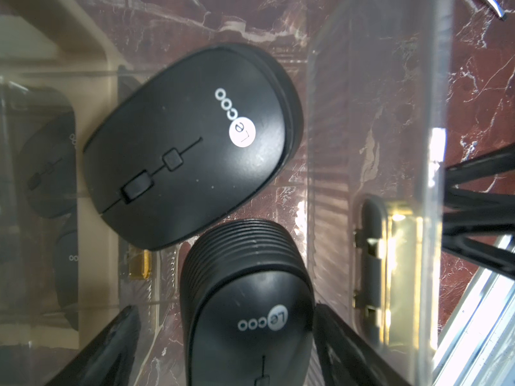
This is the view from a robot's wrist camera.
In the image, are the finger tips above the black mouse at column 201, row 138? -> No
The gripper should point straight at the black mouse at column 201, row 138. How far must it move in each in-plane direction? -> 0.009 m to the left, 0.068 m up
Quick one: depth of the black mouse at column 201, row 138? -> About 0.080 m
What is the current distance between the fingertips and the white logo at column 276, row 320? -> About 0.022 m
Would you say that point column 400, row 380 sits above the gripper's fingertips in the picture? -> No
